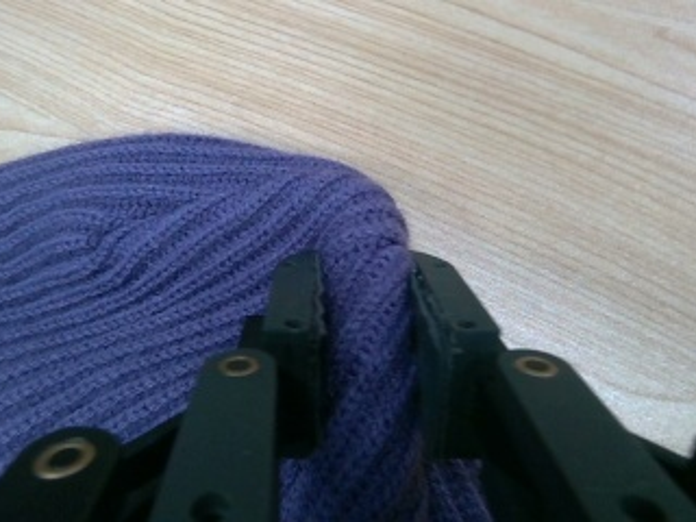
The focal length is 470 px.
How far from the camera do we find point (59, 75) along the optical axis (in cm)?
15.1

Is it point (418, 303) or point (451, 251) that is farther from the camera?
point (451, 251)

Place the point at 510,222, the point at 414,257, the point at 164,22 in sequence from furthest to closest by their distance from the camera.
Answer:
the point at 164,22
the point at 510,222
the point at 414,257

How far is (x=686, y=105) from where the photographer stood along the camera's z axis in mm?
129

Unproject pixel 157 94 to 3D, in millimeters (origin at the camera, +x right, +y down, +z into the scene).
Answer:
(-60, -52, 145)

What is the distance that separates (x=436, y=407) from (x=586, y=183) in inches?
3.11

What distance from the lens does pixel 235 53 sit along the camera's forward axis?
147mm

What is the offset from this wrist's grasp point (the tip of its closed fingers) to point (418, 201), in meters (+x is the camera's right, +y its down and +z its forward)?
(0.016, -0.022, 0.014)

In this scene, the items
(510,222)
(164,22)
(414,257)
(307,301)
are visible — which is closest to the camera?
(307,301)

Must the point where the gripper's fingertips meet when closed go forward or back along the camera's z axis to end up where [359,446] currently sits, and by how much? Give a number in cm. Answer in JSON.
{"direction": "back", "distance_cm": 2.5}

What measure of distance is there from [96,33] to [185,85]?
42mm

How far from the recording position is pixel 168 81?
0.146m

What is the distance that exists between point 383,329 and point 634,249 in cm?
7.1

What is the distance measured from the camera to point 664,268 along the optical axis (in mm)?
118

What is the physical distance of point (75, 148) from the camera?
0.418 feet

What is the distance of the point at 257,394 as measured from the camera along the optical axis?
0.063 m

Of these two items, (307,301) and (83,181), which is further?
(83,181)

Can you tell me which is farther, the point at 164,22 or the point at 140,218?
the point at 164,22

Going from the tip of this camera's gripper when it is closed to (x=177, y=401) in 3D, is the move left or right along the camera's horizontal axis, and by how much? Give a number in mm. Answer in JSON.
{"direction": "left", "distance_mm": 37}

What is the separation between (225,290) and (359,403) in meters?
0.040

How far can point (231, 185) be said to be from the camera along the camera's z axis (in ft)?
0.382

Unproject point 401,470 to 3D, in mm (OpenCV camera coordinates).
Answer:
(10, 39, 88)

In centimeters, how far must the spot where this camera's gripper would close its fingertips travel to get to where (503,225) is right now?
4.2

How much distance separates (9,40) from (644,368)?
21.7 cm

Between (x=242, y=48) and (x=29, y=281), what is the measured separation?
9.2cm

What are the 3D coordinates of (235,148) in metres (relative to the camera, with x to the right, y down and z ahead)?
(-0.029, -0.029, 0.121)

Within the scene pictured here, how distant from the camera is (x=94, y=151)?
0.412 ft
